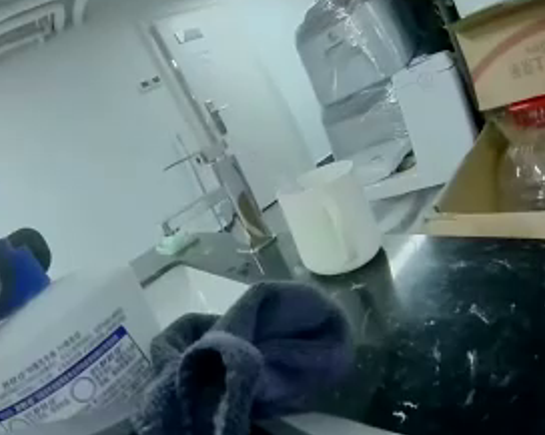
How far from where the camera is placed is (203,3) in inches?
105.09

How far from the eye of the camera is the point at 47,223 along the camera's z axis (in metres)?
1.777

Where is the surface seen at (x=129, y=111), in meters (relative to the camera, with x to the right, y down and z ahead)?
(-1.115, -0.880, 2.200)

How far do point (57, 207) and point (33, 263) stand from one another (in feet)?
7.408

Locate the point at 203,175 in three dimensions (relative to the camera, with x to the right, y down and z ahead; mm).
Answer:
(-581, -367, 2531)

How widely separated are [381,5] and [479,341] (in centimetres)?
133.8

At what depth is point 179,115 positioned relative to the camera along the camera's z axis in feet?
8.029

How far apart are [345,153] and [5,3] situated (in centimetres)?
245.1

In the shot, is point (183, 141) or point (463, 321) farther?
point (183, 141)

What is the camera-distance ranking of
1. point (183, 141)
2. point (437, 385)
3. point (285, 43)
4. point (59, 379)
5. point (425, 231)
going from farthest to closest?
point (285, 43)
point (183, 141)
point (425, 231)
point (437, 385)
point (59, 379)

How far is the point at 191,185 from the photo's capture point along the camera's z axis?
2467 millimetres

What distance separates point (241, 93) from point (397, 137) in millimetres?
1960

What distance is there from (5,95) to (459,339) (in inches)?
106.44

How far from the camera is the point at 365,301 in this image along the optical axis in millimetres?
248

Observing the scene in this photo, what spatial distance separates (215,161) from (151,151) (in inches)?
83.31

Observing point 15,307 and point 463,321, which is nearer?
point 15,307

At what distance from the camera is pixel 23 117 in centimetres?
171.1

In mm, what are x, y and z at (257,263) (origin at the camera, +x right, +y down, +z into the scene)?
(-20, 65, 423)

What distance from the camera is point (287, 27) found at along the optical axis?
3251mm

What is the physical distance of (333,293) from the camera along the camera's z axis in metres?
0.280

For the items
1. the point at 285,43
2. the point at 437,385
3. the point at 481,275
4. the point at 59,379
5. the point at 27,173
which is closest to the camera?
the point at 59,379

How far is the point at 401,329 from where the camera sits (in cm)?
20.2

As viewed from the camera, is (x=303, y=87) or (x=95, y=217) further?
(x=303, y=87)
